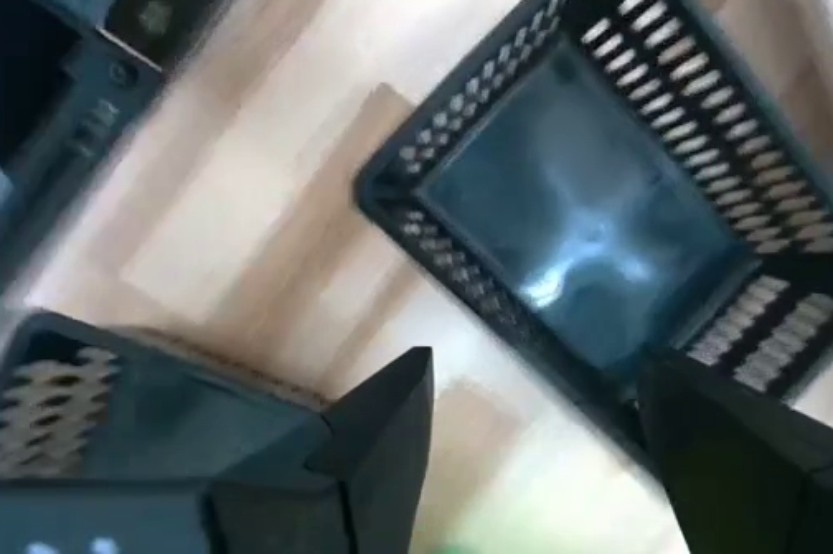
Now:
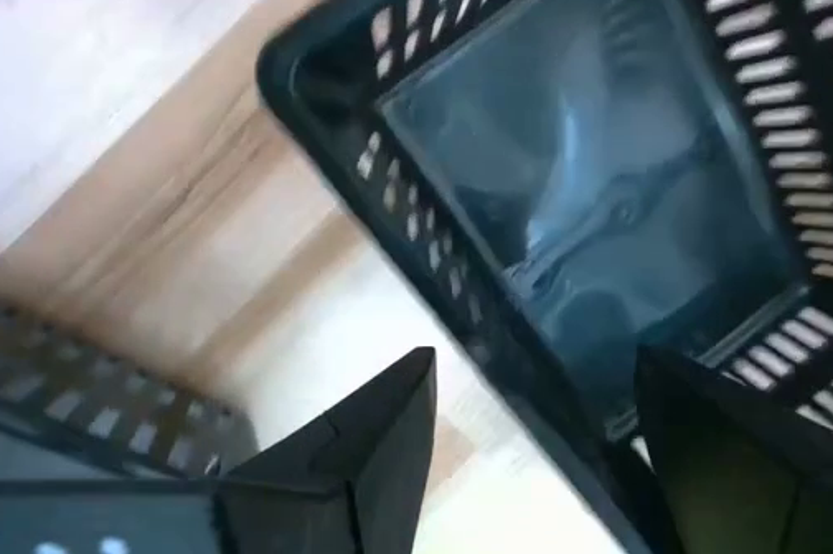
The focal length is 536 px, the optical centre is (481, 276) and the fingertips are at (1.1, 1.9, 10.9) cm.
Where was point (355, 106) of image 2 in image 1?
[401, 196]
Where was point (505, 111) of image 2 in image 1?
[502, 179]
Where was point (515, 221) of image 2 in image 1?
[525, 249]
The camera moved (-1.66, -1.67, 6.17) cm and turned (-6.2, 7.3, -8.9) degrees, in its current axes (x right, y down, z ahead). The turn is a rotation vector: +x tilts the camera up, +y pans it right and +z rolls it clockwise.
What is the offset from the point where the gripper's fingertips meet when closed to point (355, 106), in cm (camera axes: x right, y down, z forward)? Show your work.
Match in image 1: (401, 196)
Lens distortion: small
Corrected for the turn = (401, 196) rotated by (6.2, -7.3, 8.9) degrees = (346, 115)
Disparity in x = 346 - 355 = -9 px, too small to triangulate
Depth by eye ≈ 11.8 cm
Right of the camera = (x - centre x) · depth / focal length = (355 - 481) · 11.8 / 536 = -2.8 cm
Down from the camera = (y - centre y) · depth / focal length = (106 - 276) · 11.8 / 536 = -3.7 cm
From the fingertips = (right, down, depth) - fingertips = (-2.8, -3.7, 11.8) - (1.1, 1.9, 10.9) = (-3.9, -5.6, 0.9) cm
Between the fingers? no
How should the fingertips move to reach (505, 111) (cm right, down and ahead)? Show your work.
Match in image 1: (502, 179)
Lens distortion: small
Corrected for the turn = (502, 179) rotated by (6.2, -7.3, 8.9) degrees = (453, 117)
Disparity in x = 453 - 505 = -52 px
Pixels from centre = 453 - 481 = -28 px
Depth = (focal length · move right - pixels from centre · move ahead) / disparity = (536 · (-1.66) - (-28) · 6.17) / (-52) = (-889.76 - (-172.76)) / (-52) = -717 / (-52) = 13.8 cm
Right of the camera = (x - centre x) · depth / focal length = (505 - 481) · 13.8 / 536 = 0.6 cm
Down from the camera = (y - centre y) · depth / focal length = (111 - 276) · 13.8 / 536 = -4.2 cm
From the fingertips = (right, down, depth) - fingertips = (0.6, -4.2, 13.8) - (1.1, 1.9, 10.9) = (-0.5, -6.1, 2.9) cm
Between the fingers? no
